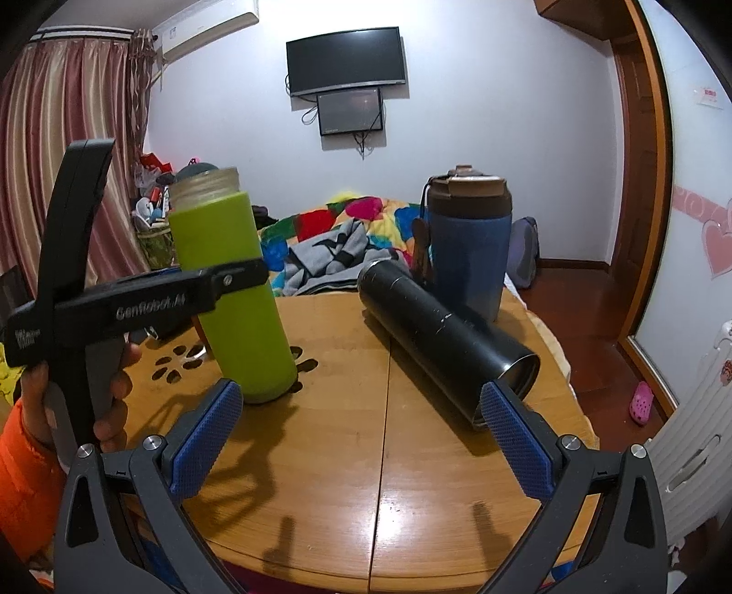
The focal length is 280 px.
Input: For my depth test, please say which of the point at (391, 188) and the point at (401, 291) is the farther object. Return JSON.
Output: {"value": "point at (391, 188)"}
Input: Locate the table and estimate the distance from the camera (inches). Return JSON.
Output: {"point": [412, 457], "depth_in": 6}
